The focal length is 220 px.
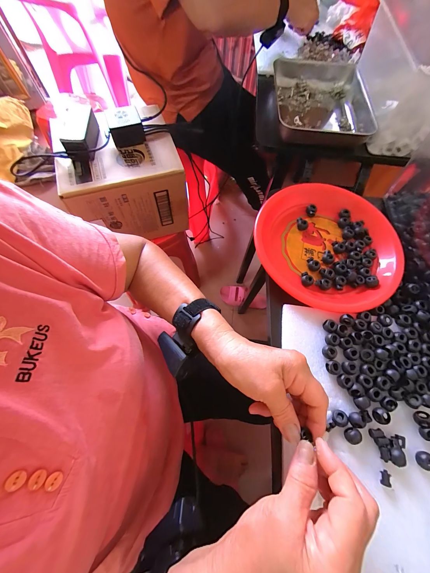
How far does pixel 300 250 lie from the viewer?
366mm

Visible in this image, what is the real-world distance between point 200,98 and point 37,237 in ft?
2.375

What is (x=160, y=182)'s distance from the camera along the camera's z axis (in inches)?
20.84

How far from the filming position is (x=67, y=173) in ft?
1.660

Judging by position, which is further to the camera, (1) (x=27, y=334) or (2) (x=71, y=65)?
(2) (x=71, y=65)

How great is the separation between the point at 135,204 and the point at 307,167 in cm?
48.2

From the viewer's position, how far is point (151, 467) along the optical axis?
0.309 meters

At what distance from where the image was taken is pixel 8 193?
20.1 cm

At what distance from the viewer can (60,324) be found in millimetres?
203

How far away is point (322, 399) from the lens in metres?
0.217

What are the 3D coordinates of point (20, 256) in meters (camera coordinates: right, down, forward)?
(-0.163, -0.025, 0.185)

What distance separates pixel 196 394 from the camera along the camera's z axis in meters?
0.450

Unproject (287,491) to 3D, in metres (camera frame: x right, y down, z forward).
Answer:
(0.061, 0.172, 0.186)

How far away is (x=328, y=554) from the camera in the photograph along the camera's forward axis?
0.498 feet

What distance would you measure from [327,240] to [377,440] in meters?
0.282

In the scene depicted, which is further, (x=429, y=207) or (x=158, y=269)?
(x=429, y=207)

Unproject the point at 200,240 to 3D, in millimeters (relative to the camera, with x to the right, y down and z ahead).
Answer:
(-75, -241, 1169)

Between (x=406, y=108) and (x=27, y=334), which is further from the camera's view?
(x=406, y=108)

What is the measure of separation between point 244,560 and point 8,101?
187.6cm

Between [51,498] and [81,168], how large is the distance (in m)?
0.607

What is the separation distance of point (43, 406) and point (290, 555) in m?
0.216

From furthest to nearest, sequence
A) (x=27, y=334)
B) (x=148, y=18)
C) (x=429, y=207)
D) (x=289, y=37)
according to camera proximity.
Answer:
(x=289, y=37) > (x=148, y=18) > (x=429, y=207) > (x=27, y=334)

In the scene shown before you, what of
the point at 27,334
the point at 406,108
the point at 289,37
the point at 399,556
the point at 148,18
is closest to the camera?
the point at 27,334
